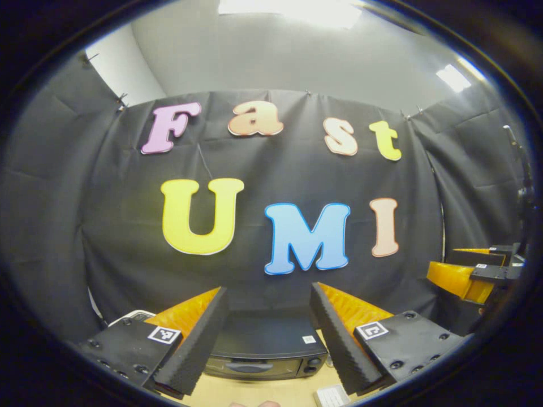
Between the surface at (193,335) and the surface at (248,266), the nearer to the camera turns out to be the surface at (193,335).
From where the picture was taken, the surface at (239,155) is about 0.79 m away.
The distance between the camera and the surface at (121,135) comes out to 0.75 m.
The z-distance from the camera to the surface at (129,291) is 0.59 m.
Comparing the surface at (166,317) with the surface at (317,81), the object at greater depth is the surface at (317,81).
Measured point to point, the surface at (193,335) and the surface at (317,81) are 2.49 m apart.
